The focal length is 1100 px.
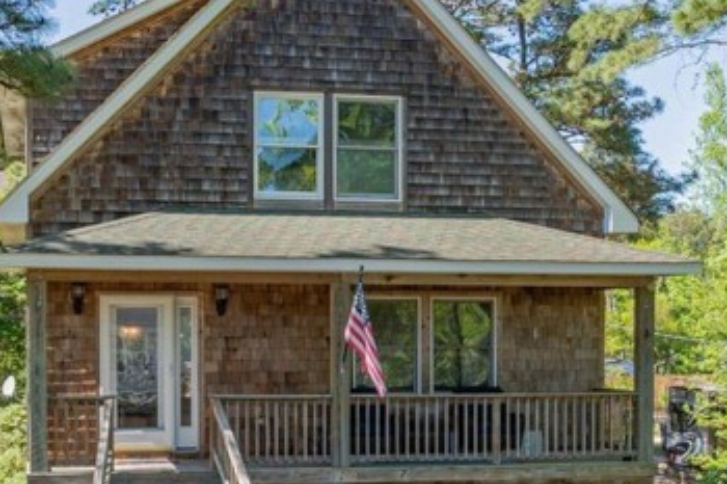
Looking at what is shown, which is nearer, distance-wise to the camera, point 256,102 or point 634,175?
point 256,102

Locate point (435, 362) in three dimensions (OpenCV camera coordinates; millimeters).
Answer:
(1049, 1770, 15971)

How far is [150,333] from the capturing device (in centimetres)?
1508

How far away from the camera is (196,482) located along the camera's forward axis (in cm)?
1349

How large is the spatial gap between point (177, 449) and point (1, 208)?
3932 millimetres

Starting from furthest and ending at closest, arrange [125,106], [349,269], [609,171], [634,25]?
[609,171], [634,25], [125,106], [349,269]

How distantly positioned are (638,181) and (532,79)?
4698mm

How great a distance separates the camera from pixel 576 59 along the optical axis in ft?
99.8

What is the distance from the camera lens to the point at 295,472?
12.8 metres

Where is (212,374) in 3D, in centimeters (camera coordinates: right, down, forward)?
(-205, 182, 1492)

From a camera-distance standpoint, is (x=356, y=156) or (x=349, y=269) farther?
(x=356, y=156)

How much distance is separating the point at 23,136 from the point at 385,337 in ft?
23.7

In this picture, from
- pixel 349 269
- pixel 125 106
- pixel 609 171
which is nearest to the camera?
pixel 349 269

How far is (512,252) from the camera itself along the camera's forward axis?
1378 centimetres

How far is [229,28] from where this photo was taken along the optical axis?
15852 millimetres

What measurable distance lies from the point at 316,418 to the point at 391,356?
73.8 inches

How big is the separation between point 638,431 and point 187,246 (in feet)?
19.8

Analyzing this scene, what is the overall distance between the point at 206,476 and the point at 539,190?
660cm

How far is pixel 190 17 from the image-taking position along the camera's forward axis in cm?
1688

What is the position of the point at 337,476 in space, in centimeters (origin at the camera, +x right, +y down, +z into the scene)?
(-31, 280, 1289)

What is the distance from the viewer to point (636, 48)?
81.5 feet

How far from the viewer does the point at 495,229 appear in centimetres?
1547
